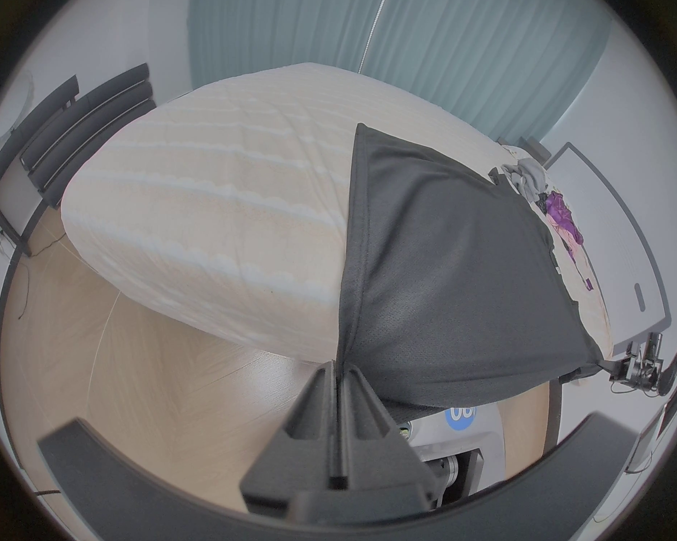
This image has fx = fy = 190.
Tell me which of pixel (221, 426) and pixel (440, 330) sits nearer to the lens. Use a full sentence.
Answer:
Out of pixel (221, 426) and pixel (440, 330), closest to the camera is pixel (440, 330).
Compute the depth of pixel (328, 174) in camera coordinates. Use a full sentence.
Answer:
In camera coordinates, pixel (328, 174) has a depth of 219 millimeters.
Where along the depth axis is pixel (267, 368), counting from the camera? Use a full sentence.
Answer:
Pixel (267, 368) lies at roughly 470 millimeters from the camera.
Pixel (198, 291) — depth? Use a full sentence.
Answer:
The distance between the camera and pixel (198, 291) comes out to 174 millimeters.
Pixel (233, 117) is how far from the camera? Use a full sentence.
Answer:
Relative to the camera, pixel (233, 117) sits at a depth of 249 millimeters.
